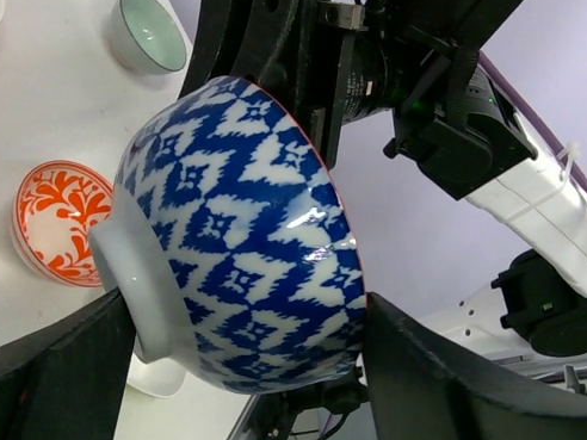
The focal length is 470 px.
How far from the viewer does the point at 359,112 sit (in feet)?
0.860

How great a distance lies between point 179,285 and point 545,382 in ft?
2.666

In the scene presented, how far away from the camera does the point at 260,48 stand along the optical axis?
0.643 ft

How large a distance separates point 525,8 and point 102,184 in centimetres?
59.5

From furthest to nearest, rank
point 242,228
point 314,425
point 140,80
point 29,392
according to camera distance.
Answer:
1. point 314,425
2. point 140,80
3. point 242,228
4. point 29,392

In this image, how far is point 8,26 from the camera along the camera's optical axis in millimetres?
468

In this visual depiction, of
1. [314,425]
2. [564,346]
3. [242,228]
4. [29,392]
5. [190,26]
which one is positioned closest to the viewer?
[29,392]

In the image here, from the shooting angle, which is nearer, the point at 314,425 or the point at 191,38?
the point at 314,425

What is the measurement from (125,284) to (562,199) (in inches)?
12.50

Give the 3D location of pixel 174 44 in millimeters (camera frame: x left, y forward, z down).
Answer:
(165, 647, -242)

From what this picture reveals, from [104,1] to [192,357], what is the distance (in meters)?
0.622

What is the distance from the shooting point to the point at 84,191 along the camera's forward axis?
1.407 feet

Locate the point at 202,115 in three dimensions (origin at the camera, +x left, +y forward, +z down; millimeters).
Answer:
(27, 136, -30)

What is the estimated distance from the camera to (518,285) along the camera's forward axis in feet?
1.528

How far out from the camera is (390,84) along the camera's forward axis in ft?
0.900

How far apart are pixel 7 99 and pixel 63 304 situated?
206mm

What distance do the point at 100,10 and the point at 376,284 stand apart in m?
0.641

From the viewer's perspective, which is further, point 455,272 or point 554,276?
point 455,272

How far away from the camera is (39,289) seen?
400 millimetres

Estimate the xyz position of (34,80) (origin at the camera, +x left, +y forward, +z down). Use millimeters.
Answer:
(269, 473, -145)

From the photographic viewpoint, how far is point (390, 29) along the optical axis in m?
0.256

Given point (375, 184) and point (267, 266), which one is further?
point (375, 184)

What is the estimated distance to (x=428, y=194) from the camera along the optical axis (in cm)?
80.2
